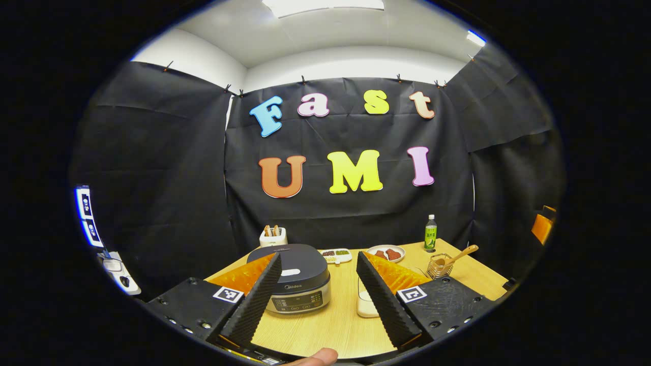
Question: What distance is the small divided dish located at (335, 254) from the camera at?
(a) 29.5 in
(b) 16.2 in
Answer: a

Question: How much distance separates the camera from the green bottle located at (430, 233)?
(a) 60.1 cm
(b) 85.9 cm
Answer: a

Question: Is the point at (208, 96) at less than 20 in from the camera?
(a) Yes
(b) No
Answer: b

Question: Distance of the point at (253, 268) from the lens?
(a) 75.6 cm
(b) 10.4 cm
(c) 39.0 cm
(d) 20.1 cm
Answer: b

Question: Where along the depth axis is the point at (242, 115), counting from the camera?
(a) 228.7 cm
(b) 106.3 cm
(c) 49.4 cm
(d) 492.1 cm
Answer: b

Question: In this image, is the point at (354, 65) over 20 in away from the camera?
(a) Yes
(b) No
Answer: a

